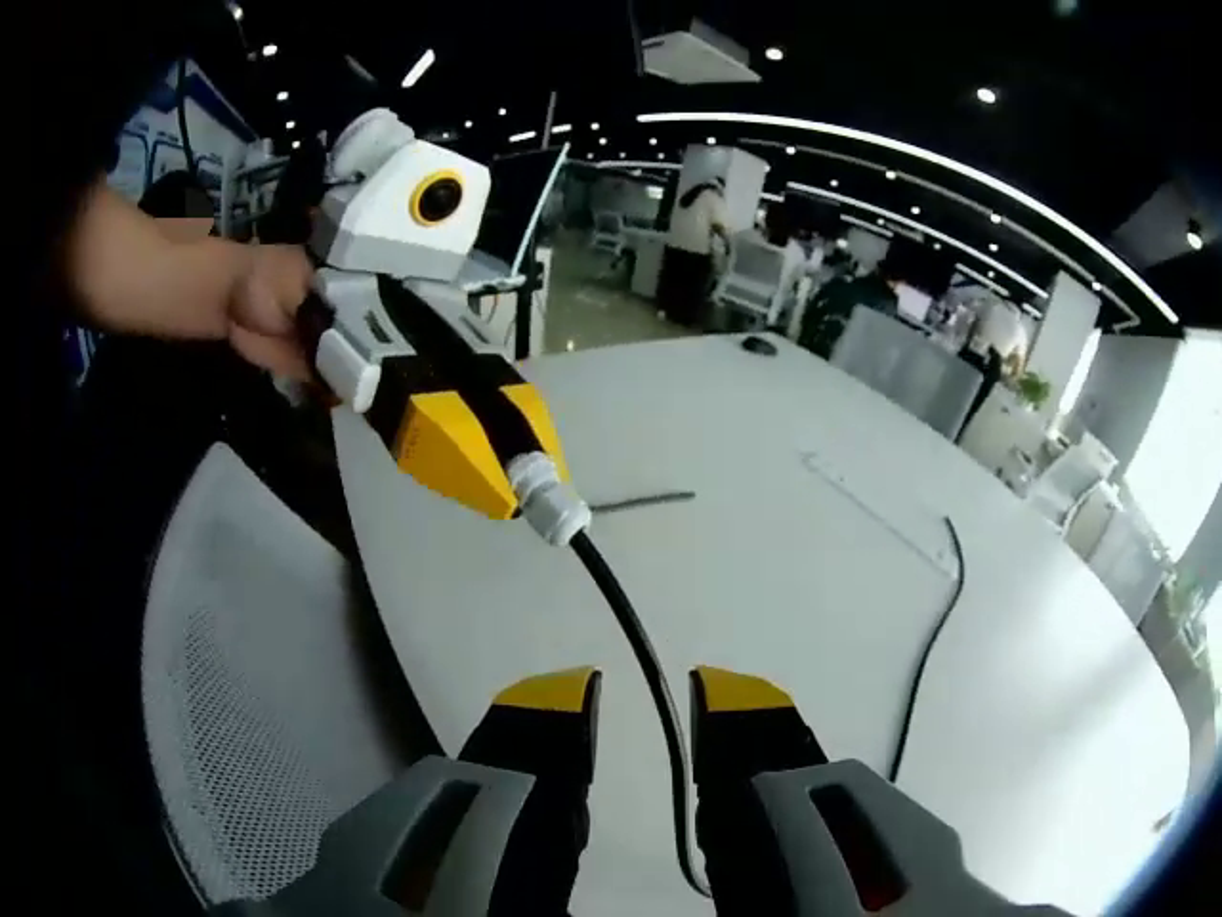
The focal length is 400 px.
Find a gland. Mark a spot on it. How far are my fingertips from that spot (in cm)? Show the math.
Where the fingertips would meet: pixel (640, 658), depth ≈ 12.5 cm
Gland: pixel (548, 507), depth ≈ 12.4 cm
Forward = object depth − fingertip depth = 12.4 − 12.5 = -0.1 cm
Right of the fingertips ≈ -2.9 cm
Down from the fingertips ≈ -5.1 cm
Straight-line distance = √(forward² + right² + down²) = √((-0.1)² + (-2.9)² + (-5.1)²) = 5.9 cm
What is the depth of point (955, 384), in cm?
82.9
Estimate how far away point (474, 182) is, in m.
0.14
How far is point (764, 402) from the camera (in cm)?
72.4
